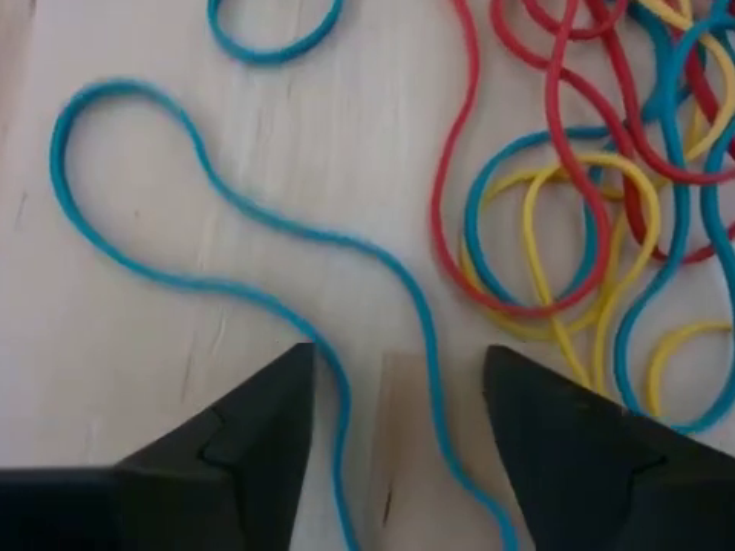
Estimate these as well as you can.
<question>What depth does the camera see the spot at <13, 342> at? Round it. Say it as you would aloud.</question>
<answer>ten centimetres</answer>
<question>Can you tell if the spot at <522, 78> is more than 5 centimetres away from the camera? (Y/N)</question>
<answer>Y</answer>
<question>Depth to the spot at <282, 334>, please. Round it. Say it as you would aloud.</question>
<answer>eleven centimetres</answer>
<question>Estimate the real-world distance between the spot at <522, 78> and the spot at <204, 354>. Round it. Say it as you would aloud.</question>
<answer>ten centimetres</answer>
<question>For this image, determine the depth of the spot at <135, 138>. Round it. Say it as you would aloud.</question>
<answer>eleven centimetres</answer>
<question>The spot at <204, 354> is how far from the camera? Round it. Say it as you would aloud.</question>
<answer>eleven centimetres</answer>
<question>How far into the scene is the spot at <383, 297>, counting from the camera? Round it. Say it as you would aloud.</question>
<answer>eleven centimetres</answer>
